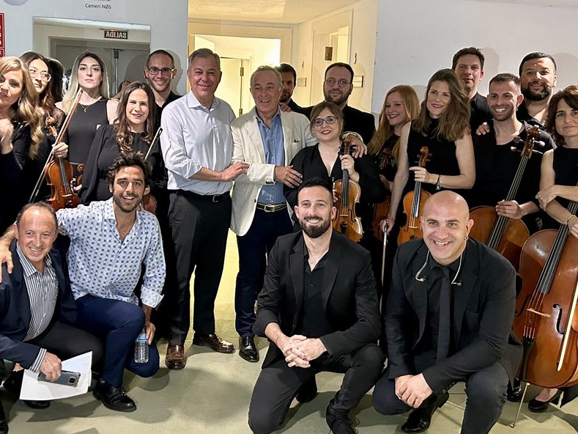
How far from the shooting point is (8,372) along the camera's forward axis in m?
2.98

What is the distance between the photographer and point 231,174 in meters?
3.16

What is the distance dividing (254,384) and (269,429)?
18.8 inches

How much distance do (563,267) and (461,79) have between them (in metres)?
1.45

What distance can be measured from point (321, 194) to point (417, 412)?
1.07m

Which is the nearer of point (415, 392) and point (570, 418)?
point (415, 392)

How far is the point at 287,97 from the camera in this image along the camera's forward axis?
4.03 metres

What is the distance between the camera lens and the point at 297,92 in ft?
23.6

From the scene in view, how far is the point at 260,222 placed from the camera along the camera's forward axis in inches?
133

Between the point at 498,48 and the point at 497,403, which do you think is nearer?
the point at 497,403

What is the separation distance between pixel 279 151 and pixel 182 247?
738 mm

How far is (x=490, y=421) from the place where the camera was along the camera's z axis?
2.41 metres

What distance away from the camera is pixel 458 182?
3115mm

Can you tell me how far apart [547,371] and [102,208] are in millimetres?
2041

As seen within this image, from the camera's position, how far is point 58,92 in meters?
3.37

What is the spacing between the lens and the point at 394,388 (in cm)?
258

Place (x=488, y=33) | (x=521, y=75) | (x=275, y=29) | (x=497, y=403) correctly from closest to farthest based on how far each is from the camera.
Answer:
(x=497, y=403), (x=521, y=75), (x=488, y=33), (x=275, y=29)

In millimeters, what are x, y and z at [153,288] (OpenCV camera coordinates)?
(-645, 340, 2955)

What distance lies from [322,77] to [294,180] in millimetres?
3560

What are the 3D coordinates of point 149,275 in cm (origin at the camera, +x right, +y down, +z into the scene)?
(-67, 28, 297)

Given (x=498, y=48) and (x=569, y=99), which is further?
(x=498, y=48)

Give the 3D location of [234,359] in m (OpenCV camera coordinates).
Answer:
(-0.30, 0.78, 3.42)

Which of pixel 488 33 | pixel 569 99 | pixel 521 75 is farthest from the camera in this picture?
pixel 488 33
